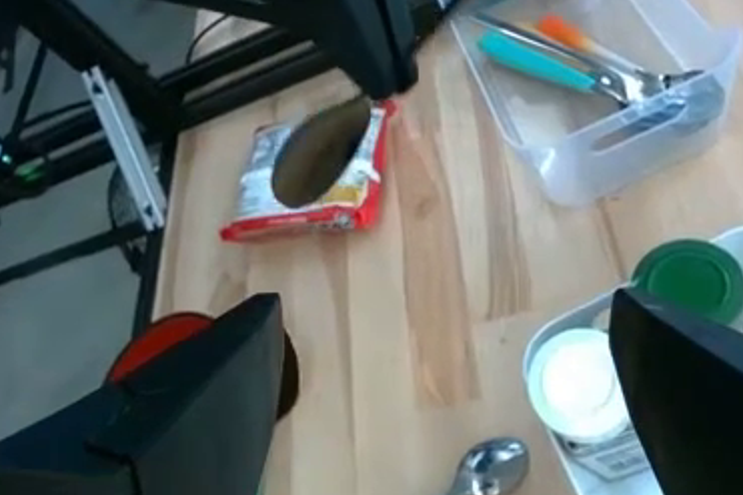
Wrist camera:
Held up as a printed transparency and seen from its reverse side, which side of the green-lidded jar at (689,273) would the white-lidded jar at (573,383) be on, right or left?
[A] right [B] left
-> A
Which way, leftward or rightward in the camera's view, must the white-lidded jar at (573,383) be slid to knock into the green-lidded jar at (689,273)?
[A] rightward [B] leftward
-> A
Calling sorted(objects, key=lambda o: o.y) on pixel coordinates with y pointing down, which is last, the green-lidded jar at (689,273) or the spoon at (493,463)?
[A] the spoon [B] the green-lidded jar
-> A
